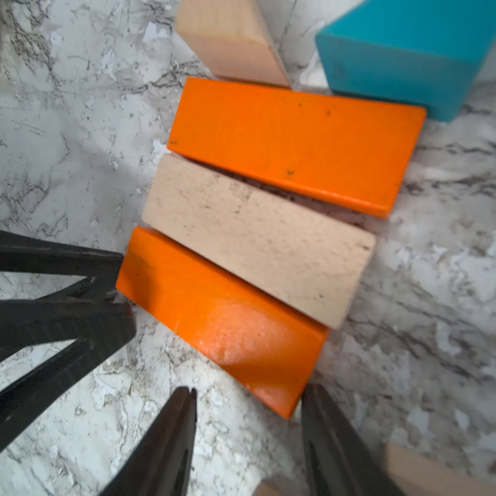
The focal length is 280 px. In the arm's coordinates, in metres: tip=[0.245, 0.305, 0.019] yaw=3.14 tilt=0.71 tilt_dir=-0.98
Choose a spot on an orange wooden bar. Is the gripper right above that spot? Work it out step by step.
Orange wooden bar: pixel (251, 333)
Where the gripper would land: (252, 394)
Gap right in the picture ≈ 0.007 m
Gap up in the picture ≈ 0.024 m
Picture right, in the arm's axes = (cos(yaw), sin(yaw)) = (cos(3.14), sin(3.14)) = (-1.000, 0.002)
Picture up, in the arm's axes = (-sin(yaw), cos(yaw)) = (-0.002, -1.000)
Move = gap right × picture right + gap up × picture up = 0.007 × (-1.000, 0.002) + 0.024 × (-0.002, -1.000) = (-0.007, -0.024) m
Goal = tip + move = (0.245, 0.305) + (-0.007, -0.024) = (0.238, 0.281) m
Distance to move = √((-0.007)² + (-0.024)²) = 0.025 m
Lined up (within 0.02 m)? 0.025 ≥ 0.02, so no
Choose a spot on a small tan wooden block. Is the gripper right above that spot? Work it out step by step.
Small tan wooden block: pixel (295, 252)
Where the gripper would land: (252, 394)
Gap right in the picture ≈ 0.021 m
Gap up in the picture ≈ 0.048 m
Picture right, in the arm's axes = (cos(yaw), sin(yaw)) = (cos(3.14), sin(3.14)) = (-1.000, 0.002)
Picture up, in the arm's axes = (-sin(yaw), cos(yaw)) = (-0.002, -1.000)
Move = gap right × picture right + gap up × picture up = 0.021 × (-1.000, 0.002) + 0.048 × (-0.002, -1.000) = (-0.021, -0.048) m
Goal = tip + move = (0.245, 0.305) + (-0.021, -0.048) = (0.224, 0.257) m
Distance to move = √((-0.021)² + (-0.048)²) = 0.052 m
Lined up (within 0.02 m)? 0.052 ≥ 0.02, so no
